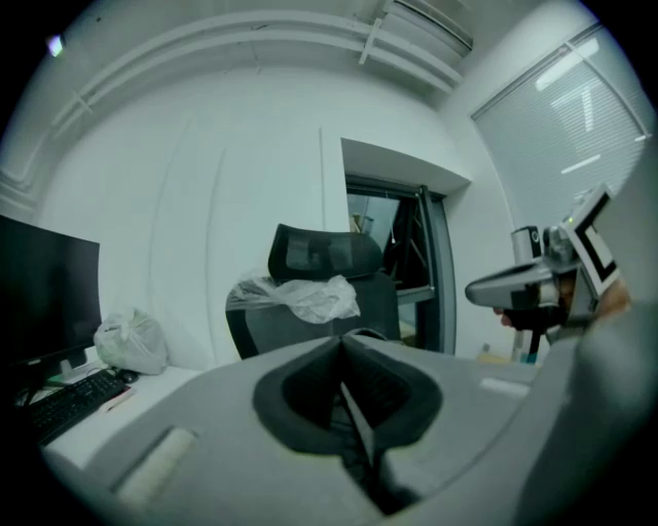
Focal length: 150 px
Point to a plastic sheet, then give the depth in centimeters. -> 298,296, 33.8 centimeters
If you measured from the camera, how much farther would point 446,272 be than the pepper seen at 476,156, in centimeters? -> I don't see the pepper anywhere in the frame.
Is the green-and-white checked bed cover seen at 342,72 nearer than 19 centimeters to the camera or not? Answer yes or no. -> This image doesn't seem to have a green-and-white checked bed cover in it.
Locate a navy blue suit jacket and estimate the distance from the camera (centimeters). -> There isn't a navy blue suit jacket in this view.
